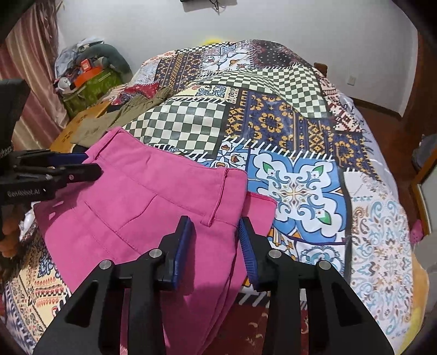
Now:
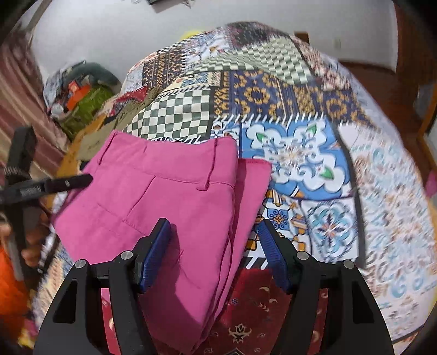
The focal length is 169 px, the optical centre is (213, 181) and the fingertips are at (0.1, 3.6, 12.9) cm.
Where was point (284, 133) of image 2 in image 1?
[290, 168]
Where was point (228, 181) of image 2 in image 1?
[234, 221]
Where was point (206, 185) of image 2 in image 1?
[211, 220]
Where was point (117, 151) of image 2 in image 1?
[116, 153]
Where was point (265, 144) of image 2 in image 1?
[270, 176]
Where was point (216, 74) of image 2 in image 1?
[234, 91]
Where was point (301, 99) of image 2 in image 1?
[313, 136]
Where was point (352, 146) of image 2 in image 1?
[354, 195]
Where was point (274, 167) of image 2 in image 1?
[277, 204]
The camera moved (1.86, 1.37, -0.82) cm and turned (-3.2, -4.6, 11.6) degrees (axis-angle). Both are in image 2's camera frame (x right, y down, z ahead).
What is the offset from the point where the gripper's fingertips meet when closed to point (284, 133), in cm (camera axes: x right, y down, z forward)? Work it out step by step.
Match in image 1: (290, 168)
Lens distortion: small
Without the rotation = (290, 168) rotated by (3.2, 4.6, -11.6) degrees = (302, 140)
Parallax in x = 302 − 284 = 18 px
Pixels from centre = 302 − 213 = 89 px
Depth = (focal length × move right − pixels from centre × move ahead) / parallax = (169 × 1.86 − 89 × (-0.82)) / 18 = (314.34 − (-72.98)) / 18 = 387.32 / 18 = 21.5 cm
Right of the camera ≈ 10.0 cm
Down from the camera ≈ -6.6 cm
From the fingertips = (right, down, depth) − fingertips = (10.0, -6.6, 21.5) − (0.1, 3.6, 12.9) = (9.9, -10.2, 8.6) cm
Would closing now pinch that exact spot? no
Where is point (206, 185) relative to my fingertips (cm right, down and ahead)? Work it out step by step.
Match in image 1: (211, 220)
Lens distortion: small
Without the rotation = (211, 220) rotated by (3.2, 4.6, -11.6) degrees = (231, 209)
Parallax in x = 231 − 206 = 25 px
Pixels from centre = 231 − 213 = 18 px
Depth = (focal length × move right − pixels from centre × move ahead) / parallax = (169 × 1.86 − 18 × (-0.82)) / 25 = (314.34 − (-14.76)) / 25 = 329.1 / 25 = 13.2 cm
Right of the camera = (x − centre x) × depth / focal length = (206 − 213) × 13.2 / 169 = -0.5 cm
Down from the camera = (y − centre y) × depth / focal length = (185 − 181) × 13.2 / 169 = 0.3 cm
From the fingertips = (right, down, depth) − fingertips = (-0.5, 0.3, 13.2) − (0.1, 3.6, 12.9) = (-0.6, -3.3, 0.3) cm
Would closing now pinch that exact spot? no
